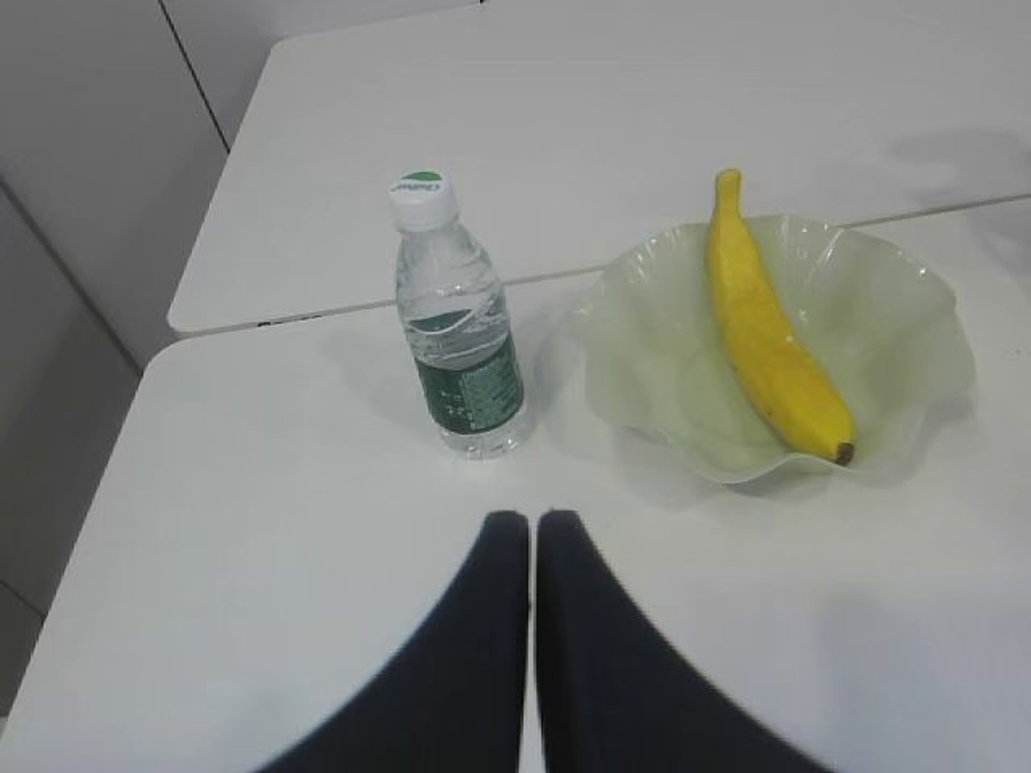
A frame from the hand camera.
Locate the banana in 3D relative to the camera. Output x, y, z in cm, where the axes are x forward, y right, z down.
(43.3, 14.6, 1.2)
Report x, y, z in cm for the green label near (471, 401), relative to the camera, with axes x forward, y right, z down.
(43.5, -2.5, 2.3)
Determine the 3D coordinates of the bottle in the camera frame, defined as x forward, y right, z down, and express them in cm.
(40.2, -3.2, -2.5)
